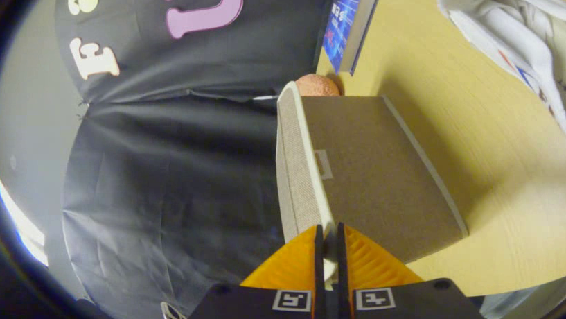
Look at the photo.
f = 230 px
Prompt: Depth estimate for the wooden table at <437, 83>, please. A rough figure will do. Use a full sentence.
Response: The image puts the wooden table at <437, 83> at a depth of 205 mm.

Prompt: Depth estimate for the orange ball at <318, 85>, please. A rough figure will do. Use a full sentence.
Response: The image puts the orange ball at <318, 85> at a depth of 529 mm.

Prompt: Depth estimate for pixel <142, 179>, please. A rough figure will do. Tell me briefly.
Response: The image puts pixel <142, 179> at a depth of 786 mm.

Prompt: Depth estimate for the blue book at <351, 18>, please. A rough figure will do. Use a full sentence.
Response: The image puts the blue book at <351, 18> at a depth of 333 mm.

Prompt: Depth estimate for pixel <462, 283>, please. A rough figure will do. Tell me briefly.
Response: The image puts pixel <462, 283> at a depth of 168 mm.

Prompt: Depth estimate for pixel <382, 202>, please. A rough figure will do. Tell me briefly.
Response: The image puts pixel <382, 202> at a depth of 194 mm.

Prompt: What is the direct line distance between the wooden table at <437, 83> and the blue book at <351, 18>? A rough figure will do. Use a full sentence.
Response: Going straight from the wooden table at <437, 83> to the blue book at <351, 18> covers 246 mm.

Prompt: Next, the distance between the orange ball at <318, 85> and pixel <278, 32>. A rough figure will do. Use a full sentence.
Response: Measured point to point, the orange ball at <318, 85> and pixel <278, 32> are 421 mm apart.

